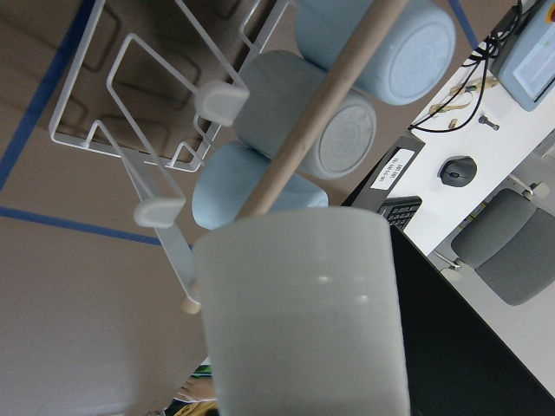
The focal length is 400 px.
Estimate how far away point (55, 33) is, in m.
0.273
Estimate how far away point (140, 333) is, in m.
0.547
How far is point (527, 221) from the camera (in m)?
1.889
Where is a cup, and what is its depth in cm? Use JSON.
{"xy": [301, 316], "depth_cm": 10.9}
